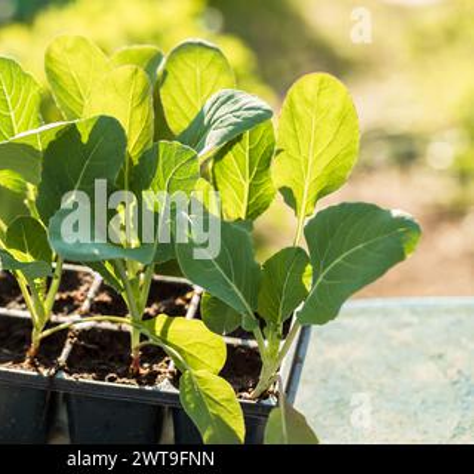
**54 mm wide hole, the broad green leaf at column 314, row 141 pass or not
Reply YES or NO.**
YES

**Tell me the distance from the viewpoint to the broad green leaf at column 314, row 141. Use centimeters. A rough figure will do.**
approx. 80 cm

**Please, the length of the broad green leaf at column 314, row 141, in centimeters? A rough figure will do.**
approx. 7 cm

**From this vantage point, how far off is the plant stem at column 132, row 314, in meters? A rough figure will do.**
approx. 0.82 m

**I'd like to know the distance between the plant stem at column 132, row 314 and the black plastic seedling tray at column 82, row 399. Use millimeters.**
approx. 51 mm

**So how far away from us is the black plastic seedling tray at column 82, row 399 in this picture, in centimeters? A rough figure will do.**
approx. 84 cm

